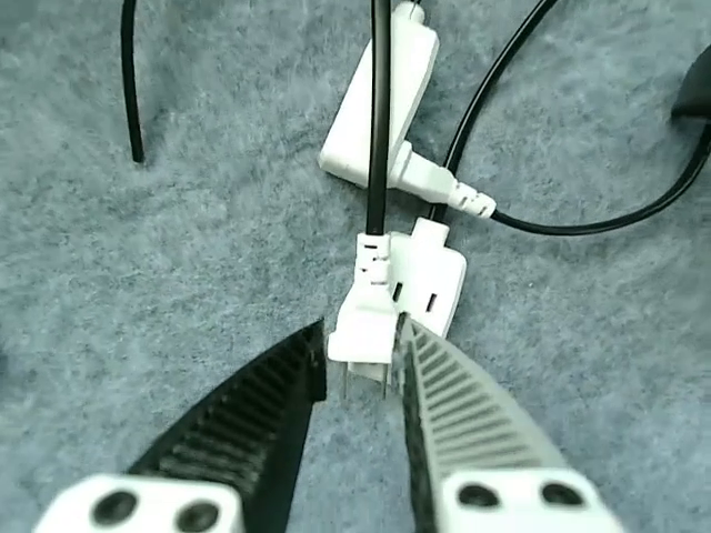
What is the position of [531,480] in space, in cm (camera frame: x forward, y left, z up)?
(7.6, -2.6, -3.2)

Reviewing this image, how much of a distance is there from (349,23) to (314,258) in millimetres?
79

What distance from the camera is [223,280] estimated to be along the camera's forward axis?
0.178m

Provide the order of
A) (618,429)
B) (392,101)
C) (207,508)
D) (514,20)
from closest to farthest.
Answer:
(207,508) → (392,101) → (514,20) → (618,429)

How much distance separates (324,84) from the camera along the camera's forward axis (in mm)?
170

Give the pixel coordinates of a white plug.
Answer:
(364,317)

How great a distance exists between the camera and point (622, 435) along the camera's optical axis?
19.3cm

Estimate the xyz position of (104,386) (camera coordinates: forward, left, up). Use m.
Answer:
(0.183, 0.091, -0.044)

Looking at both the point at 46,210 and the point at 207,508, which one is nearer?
the point at 207,508

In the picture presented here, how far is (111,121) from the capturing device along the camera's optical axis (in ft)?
0.559

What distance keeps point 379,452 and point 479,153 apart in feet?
0.381

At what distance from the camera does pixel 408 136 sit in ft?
0.566

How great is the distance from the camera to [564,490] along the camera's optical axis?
7.5 cm

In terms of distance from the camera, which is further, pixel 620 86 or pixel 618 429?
pixel 618 429

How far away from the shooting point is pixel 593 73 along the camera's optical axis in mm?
171

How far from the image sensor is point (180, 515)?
2.73 inches

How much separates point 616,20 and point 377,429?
16.6 cm

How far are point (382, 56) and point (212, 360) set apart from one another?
0.118 m

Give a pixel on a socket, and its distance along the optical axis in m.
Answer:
(436, 272), 0.161 m
